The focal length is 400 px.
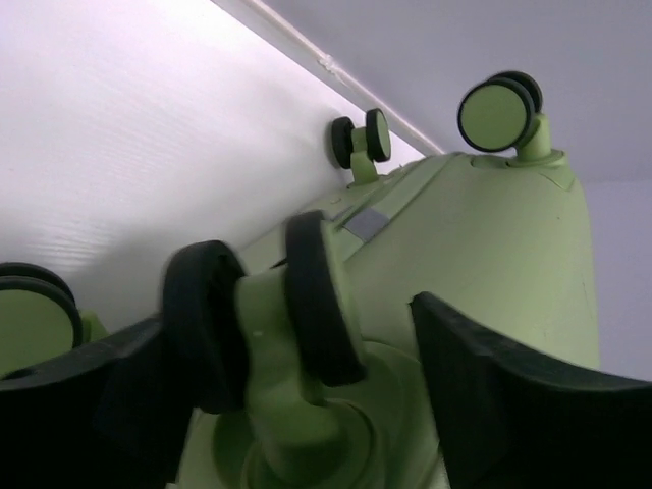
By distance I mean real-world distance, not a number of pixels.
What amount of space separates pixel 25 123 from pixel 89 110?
1.39 inches

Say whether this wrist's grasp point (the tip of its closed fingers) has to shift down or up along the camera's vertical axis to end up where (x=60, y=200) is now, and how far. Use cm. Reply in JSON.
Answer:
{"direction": "up", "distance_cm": 4.3}

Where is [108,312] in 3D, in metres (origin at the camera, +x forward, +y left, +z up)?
(0.244, 0.136, -0.040)

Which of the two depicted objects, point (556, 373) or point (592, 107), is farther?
point (592, 107)

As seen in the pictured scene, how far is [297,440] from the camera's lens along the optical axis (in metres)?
0.104

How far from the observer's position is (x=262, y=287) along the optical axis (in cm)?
10.5

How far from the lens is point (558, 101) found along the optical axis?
1.613 feet

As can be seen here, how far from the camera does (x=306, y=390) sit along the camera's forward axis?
103mm

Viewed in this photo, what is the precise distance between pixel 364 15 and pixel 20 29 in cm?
28.0

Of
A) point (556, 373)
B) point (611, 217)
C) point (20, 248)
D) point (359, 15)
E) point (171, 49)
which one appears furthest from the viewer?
point (611, 217)

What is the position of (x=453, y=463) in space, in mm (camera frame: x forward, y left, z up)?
(100, -32, -55)

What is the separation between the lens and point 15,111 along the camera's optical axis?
0.696 ft

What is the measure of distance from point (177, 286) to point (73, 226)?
0.556 ft

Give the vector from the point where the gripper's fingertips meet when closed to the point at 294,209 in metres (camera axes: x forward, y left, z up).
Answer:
(0.230, 0.027, 0.053)

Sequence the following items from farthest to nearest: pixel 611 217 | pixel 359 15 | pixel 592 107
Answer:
pixel 611 217 → pixel 592 107 → pixel 359 15

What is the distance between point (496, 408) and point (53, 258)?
24.0cm

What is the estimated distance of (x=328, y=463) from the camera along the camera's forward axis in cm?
10.7

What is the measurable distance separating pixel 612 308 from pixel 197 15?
2.503 ft

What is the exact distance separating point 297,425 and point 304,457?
11 mm

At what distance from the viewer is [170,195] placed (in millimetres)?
279

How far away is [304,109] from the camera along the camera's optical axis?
395 mm

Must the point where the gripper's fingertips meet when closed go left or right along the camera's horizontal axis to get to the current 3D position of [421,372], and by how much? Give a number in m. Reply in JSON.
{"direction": "right", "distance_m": 0.035}

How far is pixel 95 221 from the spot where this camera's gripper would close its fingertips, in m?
0.166

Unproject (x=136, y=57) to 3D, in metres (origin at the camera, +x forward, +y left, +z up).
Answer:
(0.264, 0.129, 0.127)

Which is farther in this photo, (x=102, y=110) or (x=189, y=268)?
(x=102, y=110)

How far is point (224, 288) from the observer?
0.114m
